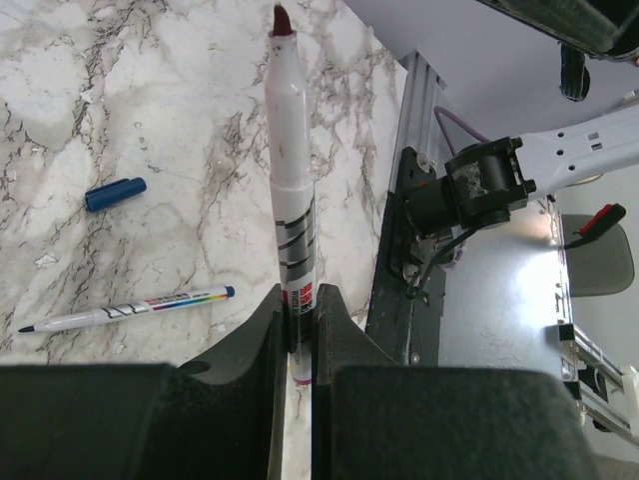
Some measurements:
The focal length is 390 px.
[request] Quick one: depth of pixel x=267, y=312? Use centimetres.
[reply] about 11.2cm
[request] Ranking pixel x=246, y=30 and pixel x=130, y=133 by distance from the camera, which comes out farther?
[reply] pixel x=246, y=30
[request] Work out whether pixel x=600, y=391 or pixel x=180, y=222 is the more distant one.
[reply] pixel x=600, y=391
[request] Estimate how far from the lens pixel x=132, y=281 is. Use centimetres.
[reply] about 26.5cm
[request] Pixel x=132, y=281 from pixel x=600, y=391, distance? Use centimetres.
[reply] about 92.6cm
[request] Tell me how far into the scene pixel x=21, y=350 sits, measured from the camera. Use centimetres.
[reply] about 21.6cm
